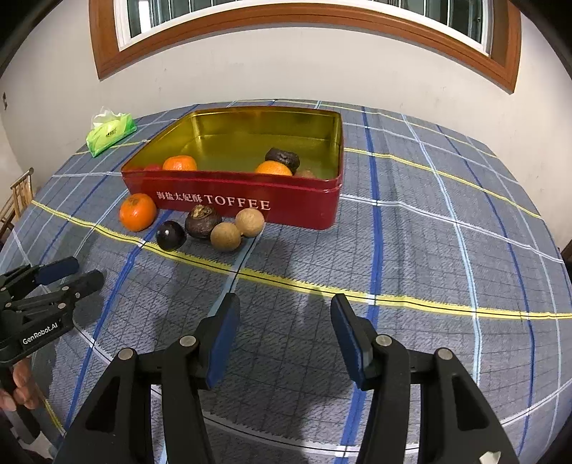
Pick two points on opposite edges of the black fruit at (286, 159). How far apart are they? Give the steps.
Physical span ~ 3.7 cm
Edges: (268, 150), (299, 166)
Apparent span = sqrt((299 - 268)**2 + (166 - 150)**2) = 35 px
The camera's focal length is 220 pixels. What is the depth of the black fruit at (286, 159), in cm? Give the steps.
Distance = focal length * physical span / apparent span = 220 * 3.7 / 35 = 23.3 cm
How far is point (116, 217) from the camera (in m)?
0.21
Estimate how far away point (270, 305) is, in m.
0.15
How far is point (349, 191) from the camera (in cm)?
22.4
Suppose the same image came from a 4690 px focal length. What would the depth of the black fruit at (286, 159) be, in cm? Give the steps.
Distance = focal length * physical span / apparent span = 4690 * 3.7 / 35 = 495.8 cm
